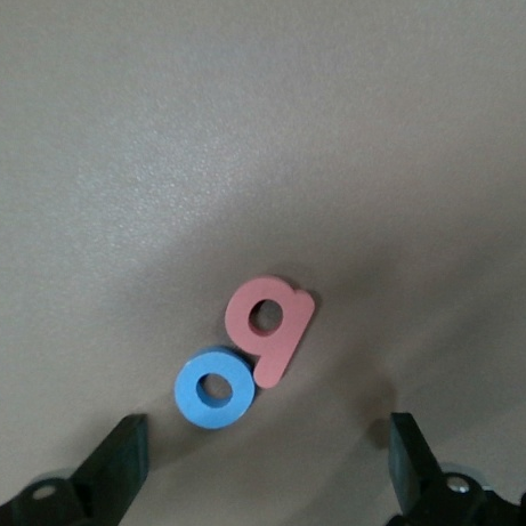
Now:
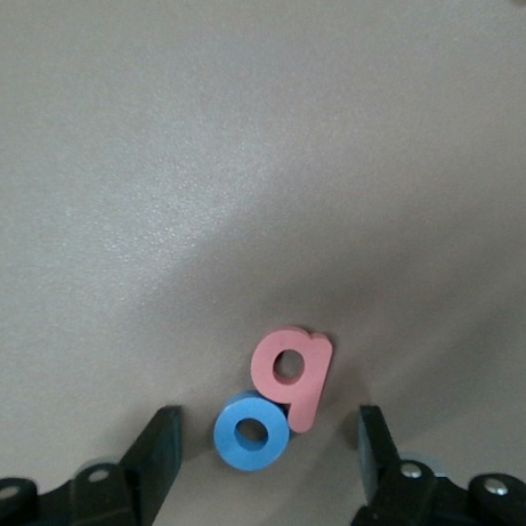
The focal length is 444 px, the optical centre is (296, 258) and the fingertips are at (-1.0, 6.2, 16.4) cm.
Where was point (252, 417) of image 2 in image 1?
[215, 373]
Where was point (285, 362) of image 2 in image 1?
[263, 312]
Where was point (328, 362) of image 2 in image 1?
[308, 318]
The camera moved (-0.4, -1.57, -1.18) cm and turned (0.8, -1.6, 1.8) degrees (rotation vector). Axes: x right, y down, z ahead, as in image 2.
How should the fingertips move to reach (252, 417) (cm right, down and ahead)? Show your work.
In image 1: (215, 373)
Lens distortion: small
With the camera's turn undone = (215, 373) rotated by (-0.8, 1.6, -1.8) degrees = (231, 381)
Parallax in y = 381 - 417 = -36 px
Pixels from centre = 381 - 258 = 123 px
Depth = (focal length * move down - pixels from centre * move ahead) / parallax = (444 * (-1.57) - 123 * (-1.18)) / (-36) = (-697.08 - (-145.14)) / (-36) = -551.94 / (-36) = 15.3 cm
Right of the camera = (x - centre x) * depth / focal length = (252 - 296) * 15.3 / 444 = -1.5 cm
Down from the camera = (y - centre y) * depth / focal length = (417 - 258) * 15.3 / 444 = 5.5 cm
Offset = (right, down, depth) - fingertips = (-1.5, 5.5, 15.3) - (-1.0, 6.2, 16.4) = (-0.5, -0.7, -1.1) cm
Would closing now pinch that exact spot? yes
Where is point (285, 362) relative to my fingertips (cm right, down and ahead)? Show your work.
In image 1: (263, 312)
Lens distortion: small
With the camera's turn undone = (263, 312) rotated by (-0.8, 1.6, -1.8) degrees = (277, 319)
Parallax in y = 319 - 362 = -43 px
Pixels from centre = 319 - 258 = 61 px
Depth = (focal length * move down - pixels from centre * move ahead) / parallax = (444 * (-1.57) - 61 * (-1.18)) / (-43) = (-697.08 - (-71.98)) / (-43) = -625.1 / (-43) = 14.5 cm
Right of the camera = (x - centre x) * depth / focal length = (285 - 296) * 14.5 / 444 = -0.4 cm
Down from the camera = (y - centre y) * depth / focal length = (362 - 258) * 14.5 / 444 = 3.4 cm
Offset = (right, down, depth) - fingertips = (-0.4, 3.4, 14.5) - (-1.0, 6.2, 16.4) = (0.6, -2.8, -1.9) cm
Would closing now pinch that exact spot? no
